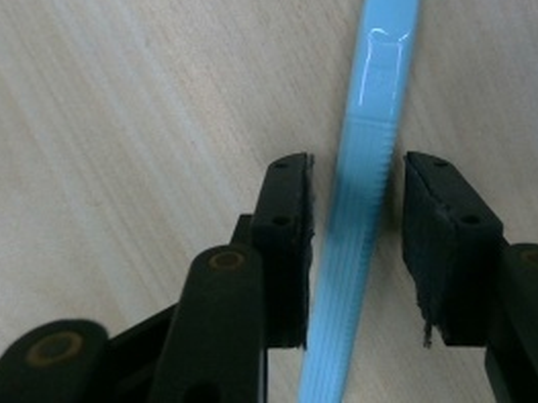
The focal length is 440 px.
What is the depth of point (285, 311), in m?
0.07
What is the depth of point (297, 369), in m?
0.12
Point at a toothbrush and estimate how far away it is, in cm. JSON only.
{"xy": [387, 25], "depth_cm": 9.5}
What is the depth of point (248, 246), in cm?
7.0
